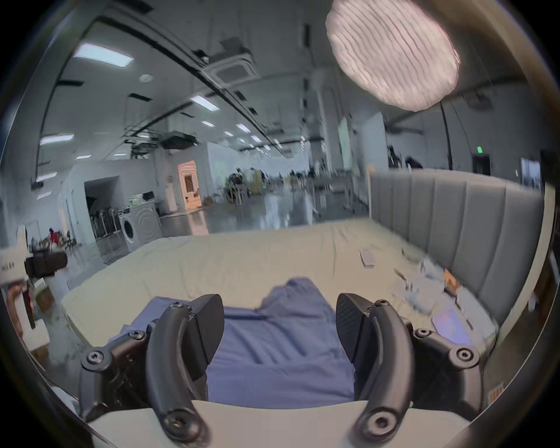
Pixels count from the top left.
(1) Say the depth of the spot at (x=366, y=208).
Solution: Around 3.27 m.
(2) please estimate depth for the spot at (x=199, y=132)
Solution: Around 6.24 m.
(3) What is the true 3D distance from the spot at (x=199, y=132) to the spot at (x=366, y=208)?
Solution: Around 7.40 m.
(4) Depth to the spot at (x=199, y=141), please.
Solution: Around 6.53 m.
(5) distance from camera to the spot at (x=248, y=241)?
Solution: Around 1.03 m.
